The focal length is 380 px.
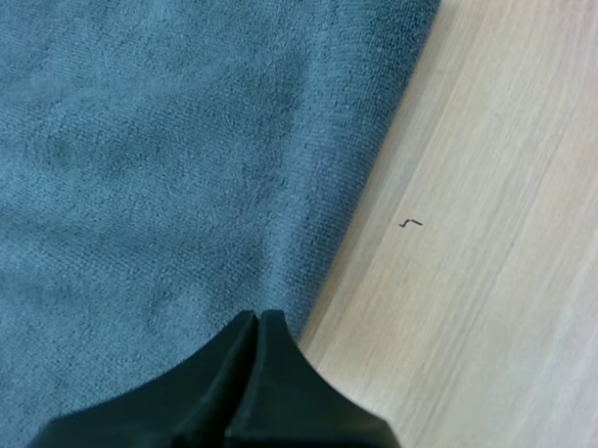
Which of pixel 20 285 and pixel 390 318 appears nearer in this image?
pixel 390 318

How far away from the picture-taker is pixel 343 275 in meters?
0.168

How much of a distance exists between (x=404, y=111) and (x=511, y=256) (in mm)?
79

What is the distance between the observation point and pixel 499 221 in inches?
6.28

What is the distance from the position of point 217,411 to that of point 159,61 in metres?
0.188

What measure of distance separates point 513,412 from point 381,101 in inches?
5.39

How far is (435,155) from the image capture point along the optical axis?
16.9cm

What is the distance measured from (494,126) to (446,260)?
0.064m

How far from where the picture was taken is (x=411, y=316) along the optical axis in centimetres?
16.0

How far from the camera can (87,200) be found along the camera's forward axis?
193 mm

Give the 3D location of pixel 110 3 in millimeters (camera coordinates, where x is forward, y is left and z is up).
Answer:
(210, 105, 123)

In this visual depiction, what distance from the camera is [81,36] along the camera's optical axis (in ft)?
0.688

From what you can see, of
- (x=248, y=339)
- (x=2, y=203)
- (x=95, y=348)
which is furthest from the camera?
(x=2, y=203)

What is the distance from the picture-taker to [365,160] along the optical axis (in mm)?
161

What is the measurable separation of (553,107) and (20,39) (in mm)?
282

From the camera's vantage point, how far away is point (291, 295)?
15.7 cm

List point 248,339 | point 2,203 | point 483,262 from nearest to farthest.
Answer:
point 248,339
point 483,262
point 2,203

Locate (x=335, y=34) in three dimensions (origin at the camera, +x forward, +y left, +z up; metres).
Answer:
(0.175, -0.017, 0.088)

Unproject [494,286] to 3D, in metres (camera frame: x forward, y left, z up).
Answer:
(0.156, -0.082, -0.026)

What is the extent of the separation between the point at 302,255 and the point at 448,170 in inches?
2.96

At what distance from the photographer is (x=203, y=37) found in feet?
0.644

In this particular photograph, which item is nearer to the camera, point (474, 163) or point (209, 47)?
point (474, 163)

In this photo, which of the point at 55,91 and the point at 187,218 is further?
the point at 55,91
